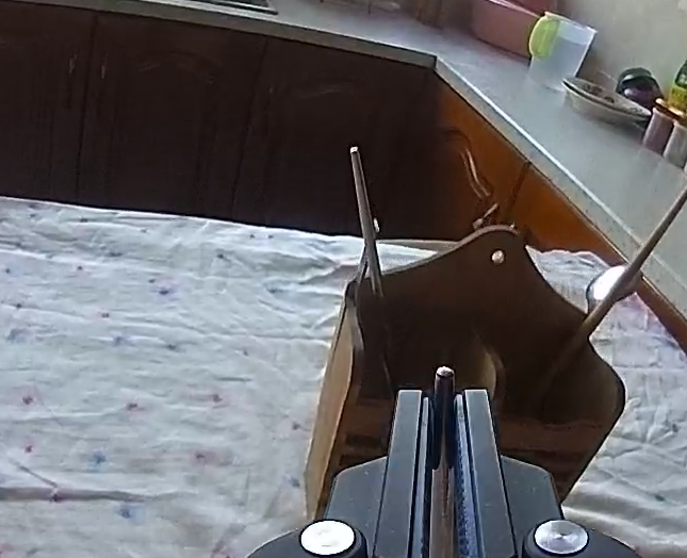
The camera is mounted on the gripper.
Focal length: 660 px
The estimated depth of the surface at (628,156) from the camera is 107 centimetres.
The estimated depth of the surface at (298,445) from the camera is 43 centimetres.
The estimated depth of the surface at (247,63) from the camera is 128 centimetres.
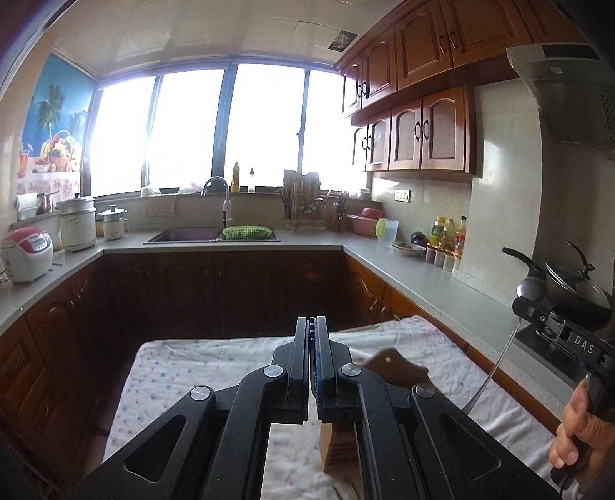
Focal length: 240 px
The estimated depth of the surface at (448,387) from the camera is 39 centimetres.
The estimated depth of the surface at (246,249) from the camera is 121 centimetres.
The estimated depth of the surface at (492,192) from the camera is 71 centimetres.
